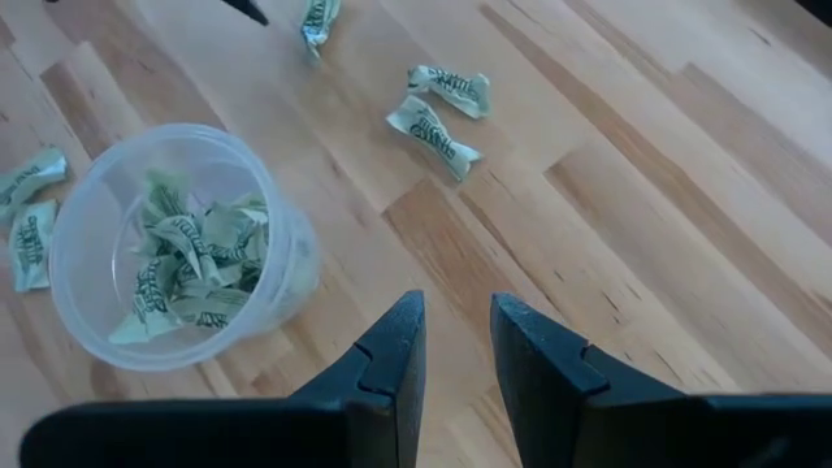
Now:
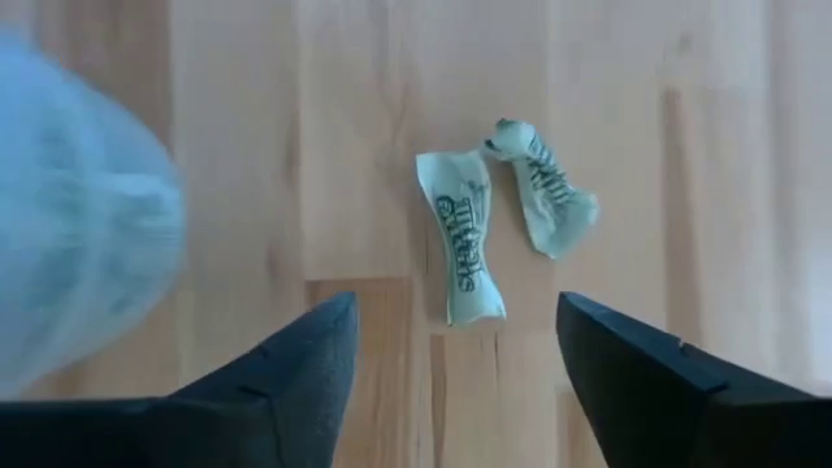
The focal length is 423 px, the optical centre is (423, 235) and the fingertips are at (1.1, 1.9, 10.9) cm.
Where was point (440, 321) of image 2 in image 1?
[455, 183]
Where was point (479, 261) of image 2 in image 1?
[448, 138]
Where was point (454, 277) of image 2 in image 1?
[443, 156]
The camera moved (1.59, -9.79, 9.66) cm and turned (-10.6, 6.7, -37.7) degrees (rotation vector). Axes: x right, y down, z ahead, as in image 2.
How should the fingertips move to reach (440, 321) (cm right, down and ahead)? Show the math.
Same point in image 1: (455, 183)
Lens distortion: small
With the camera's turn undone = (455, 183) rotated by (10.6, -6.7, 37.7) degrees = (460, 123)
Parallax in y = 123 - 321 = -198 px
Pixels from centre = 123 - 235 = -112 px
Depth = (focal length × move down - pixels from centre × move ahead) / parallax = (423 × (-9.79) - (-112) × 9.66) / (-198) = (-4141.17 - (-1081.92)) / (-198) = -3059.25 / (-198) = 15.5 cm
Right of the camera = (x - centre x) × depth / focal length = (440 - 423) × 15.5 / 423 = 0.6 cm
Down from the camera = (y - centre y) × depth / focal length = (321 - 235) × 15.5 / 423 = 3.2 cm
Offset = (right, down, depth) - fingertips = (0.6, 3.2, 15.5) - (1.1, 1.9, 10.9) = (-0.5, 1.3, 4.6) cm
Between the fingers? no
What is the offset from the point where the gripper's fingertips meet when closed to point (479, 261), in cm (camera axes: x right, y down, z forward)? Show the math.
Same point in image 1: (448, 138)
Lens distortion: small
With the camera's turn undone = (448, 138) rotated by (10.6, -6.7, 37.7) degrees = (484, 80)
Parallax in y = 80 - 261 = -181 px
Pixels from centre = 80 - 235 = -155 px
Depth = (focal length × move down - pixels from centre × move ahead) / parallax = (423 × (-9.79) - (-155) × 9.66) / (-181) = (-4141.17 - (-1497.3)) / (-181) = -2643.87 / (-181) = 14.6 cm
Right of the camera = (x - centre x) × depth / focal length = (479 - 423) × 14.6 / 423 = 1.9 cm
Down from the camera = (y - centre y) × depth / focal length = (261 - 235) × 14.6 / 423 = 0.9 cm
Offset = (right, down, depth) - fingertips = (1.9, 0.9, 14.6) - (1.1, 1.9, 10.9) = (0.8, -1.0, 3.7) cm
Between the fingers? no
